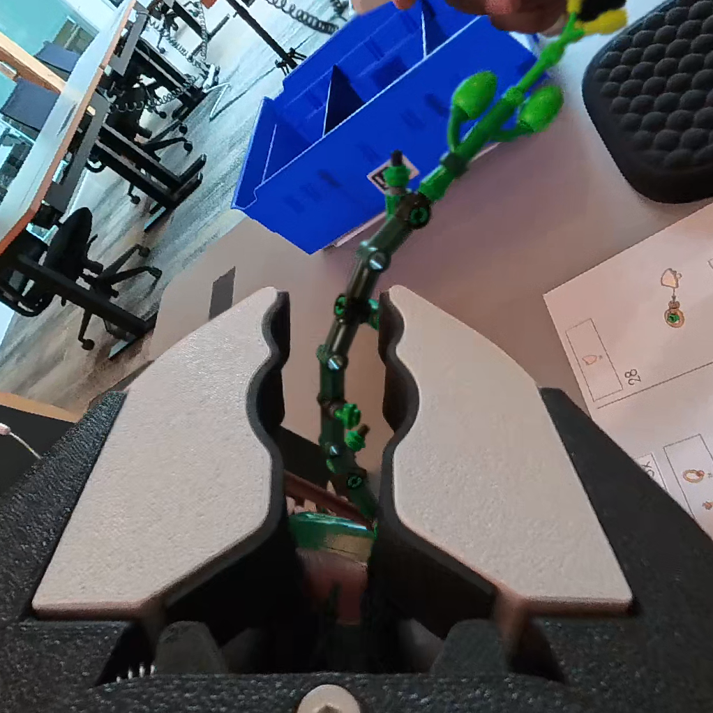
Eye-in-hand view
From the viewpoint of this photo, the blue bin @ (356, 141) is 48.0 cm away.
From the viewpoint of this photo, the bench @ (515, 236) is 43.3 cm away.
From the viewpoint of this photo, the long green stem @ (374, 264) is 15.5 cm away.
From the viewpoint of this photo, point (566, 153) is 43.4 cm away.
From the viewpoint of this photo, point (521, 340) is 38.5 cm away.
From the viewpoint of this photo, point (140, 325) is 265.2 cm away.
